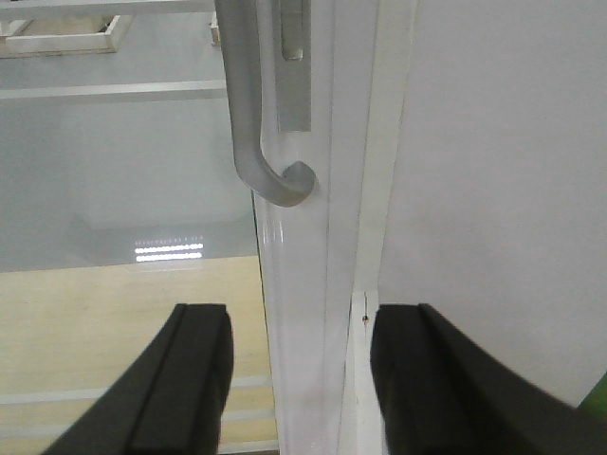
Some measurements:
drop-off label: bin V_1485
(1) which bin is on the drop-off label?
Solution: The label says bin V_1485.
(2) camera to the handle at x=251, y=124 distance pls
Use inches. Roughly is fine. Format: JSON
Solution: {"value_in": 14}
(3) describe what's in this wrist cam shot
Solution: Two dark gripper fingers point at a white upright panel with a curved grey handle, with a see-through panel and pale shelf-like bars to its left.
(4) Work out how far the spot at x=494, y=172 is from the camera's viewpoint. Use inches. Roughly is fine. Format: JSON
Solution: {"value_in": 18}
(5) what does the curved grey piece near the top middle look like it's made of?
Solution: Metal, or metal-look plastic
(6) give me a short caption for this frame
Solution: A gripper facing a white panel with a curved grey handle.
